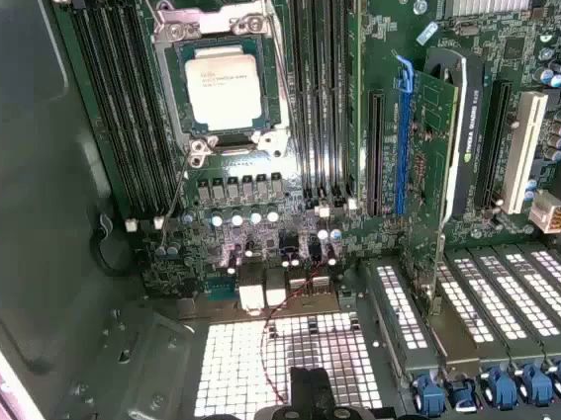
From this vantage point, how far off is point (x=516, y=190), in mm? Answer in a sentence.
The range from the camera to point (x=516, y=190) is 272 mm.

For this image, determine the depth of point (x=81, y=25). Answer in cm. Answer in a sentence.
The range from the camera to point (x=81, y=25) is 23.5 cm.

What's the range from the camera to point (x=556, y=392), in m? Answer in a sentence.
The camera sees point (x=556, y=392) at a depth of 0.211 m.

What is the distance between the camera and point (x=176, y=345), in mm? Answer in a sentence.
Measured from the camera, point (x=176, y=345) is 259 mm away.

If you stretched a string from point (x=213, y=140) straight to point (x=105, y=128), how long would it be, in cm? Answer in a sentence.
Point (x=213, y=140) and point (x=105, y=128) are 7.3 cm apart.

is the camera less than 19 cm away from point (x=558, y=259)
No.

